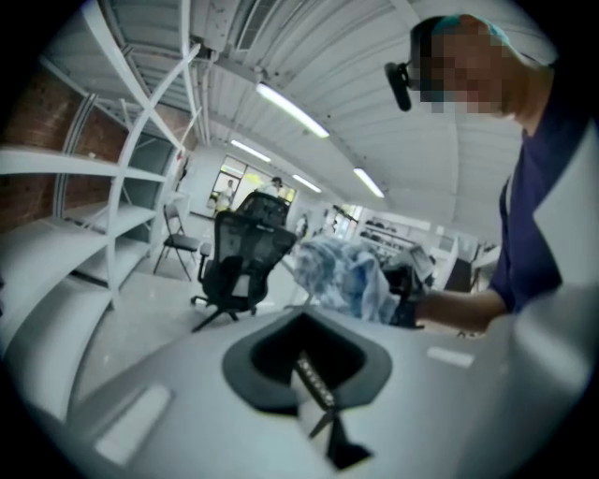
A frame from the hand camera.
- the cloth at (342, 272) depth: 16.1cm
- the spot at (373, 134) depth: 173.9cm
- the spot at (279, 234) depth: 81.8cm
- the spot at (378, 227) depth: 381.1cm
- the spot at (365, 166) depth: 270.5cm
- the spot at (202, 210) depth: 422.7cm
